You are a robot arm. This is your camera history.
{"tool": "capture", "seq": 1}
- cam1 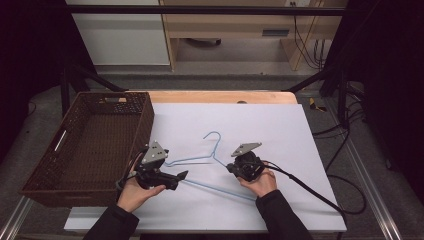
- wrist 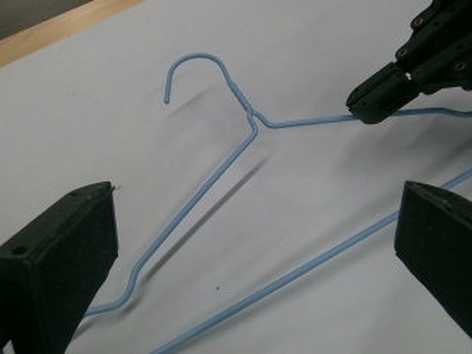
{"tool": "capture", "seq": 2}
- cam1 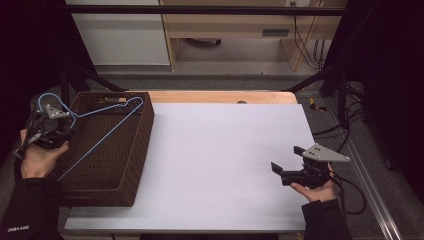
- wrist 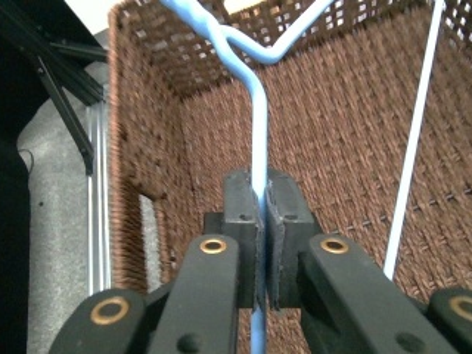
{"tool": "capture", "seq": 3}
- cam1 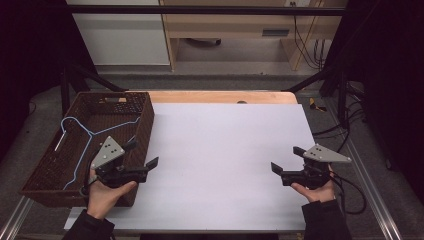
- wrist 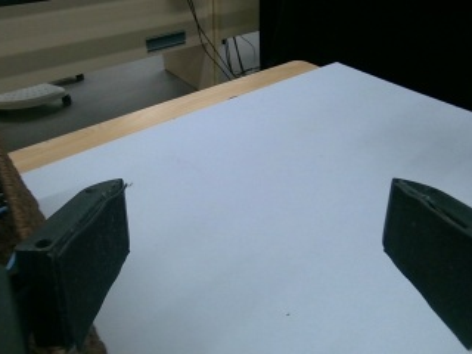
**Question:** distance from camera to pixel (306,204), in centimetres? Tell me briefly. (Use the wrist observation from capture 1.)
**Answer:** Roughly 24.1 centimeters from the viewpoint.

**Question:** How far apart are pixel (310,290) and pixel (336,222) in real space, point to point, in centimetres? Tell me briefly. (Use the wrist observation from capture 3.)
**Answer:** About 9.1 centimeters.

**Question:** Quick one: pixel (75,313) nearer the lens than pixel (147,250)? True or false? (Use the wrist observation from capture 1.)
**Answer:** true

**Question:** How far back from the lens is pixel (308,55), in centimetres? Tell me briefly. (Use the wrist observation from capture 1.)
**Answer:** It's roughly 34.9 centimeters from the lens.

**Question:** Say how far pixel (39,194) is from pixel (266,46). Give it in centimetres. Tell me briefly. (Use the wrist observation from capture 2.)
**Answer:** That's roughly 120.8 centimeters.

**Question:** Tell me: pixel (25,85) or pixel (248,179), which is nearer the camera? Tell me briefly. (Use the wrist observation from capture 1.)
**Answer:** Pretty sure it's pixel (248,179).

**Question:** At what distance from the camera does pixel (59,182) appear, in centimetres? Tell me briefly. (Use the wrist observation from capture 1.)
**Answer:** 24.8 centimeters.

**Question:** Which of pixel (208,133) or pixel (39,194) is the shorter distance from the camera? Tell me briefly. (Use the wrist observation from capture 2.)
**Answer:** Closer: pixel (208,133)

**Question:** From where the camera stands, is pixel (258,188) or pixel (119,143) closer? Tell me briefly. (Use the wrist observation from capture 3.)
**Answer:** Pretty sure it's pixel (258,188).

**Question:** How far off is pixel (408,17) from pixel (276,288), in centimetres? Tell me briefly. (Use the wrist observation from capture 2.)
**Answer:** Straight line: 31.5 centimeters.

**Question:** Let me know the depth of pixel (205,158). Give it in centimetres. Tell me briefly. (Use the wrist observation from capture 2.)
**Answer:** About 30.7 centimeters from the camera.

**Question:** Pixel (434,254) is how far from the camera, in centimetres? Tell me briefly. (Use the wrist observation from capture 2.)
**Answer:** About 22.6 centimeters.

